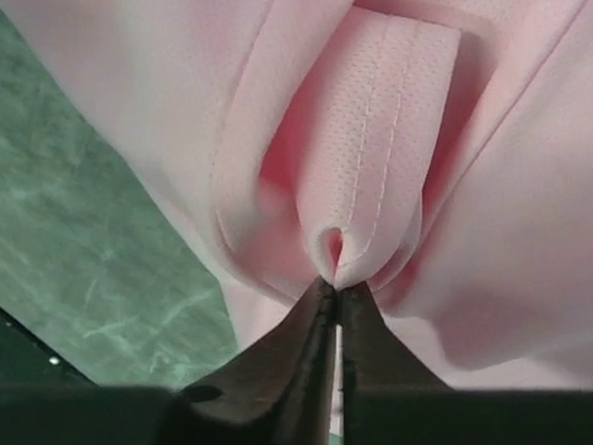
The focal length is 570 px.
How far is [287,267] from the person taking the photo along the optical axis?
14.2cm

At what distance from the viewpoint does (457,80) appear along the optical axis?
0.127m

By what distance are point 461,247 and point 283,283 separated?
0.047 metres

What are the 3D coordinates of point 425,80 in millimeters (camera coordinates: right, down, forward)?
(27, -30, 118)

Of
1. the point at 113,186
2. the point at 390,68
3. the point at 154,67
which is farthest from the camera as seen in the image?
the point at 113,186

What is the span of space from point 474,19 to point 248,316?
0.398ft

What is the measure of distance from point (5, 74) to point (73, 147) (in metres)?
0.038

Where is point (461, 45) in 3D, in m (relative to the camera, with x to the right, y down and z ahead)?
(0.037, -0.039, 0.123)

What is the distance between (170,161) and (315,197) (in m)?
0.040

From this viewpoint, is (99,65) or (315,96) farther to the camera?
(99,65)

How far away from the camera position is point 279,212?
0.132m

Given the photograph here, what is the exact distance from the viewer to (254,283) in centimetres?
14.6

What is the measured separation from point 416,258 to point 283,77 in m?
0.063

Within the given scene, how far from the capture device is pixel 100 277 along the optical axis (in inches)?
10.11

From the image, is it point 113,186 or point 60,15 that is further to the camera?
point 113,186

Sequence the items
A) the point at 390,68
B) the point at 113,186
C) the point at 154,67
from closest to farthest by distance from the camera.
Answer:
the point at 390,68, the point at 154,67, the point at 113,186

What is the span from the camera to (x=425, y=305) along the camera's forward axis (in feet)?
0.518

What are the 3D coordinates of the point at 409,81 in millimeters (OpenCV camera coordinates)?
(24, -30, 118)

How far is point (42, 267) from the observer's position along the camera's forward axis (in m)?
0.280

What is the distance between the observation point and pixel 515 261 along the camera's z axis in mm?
138

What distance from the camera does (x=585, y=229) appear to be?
126 millimetres

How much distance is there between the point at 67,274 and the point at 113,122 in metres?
0.137

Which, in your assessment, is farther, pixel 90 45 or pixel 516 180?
pixel 90 45
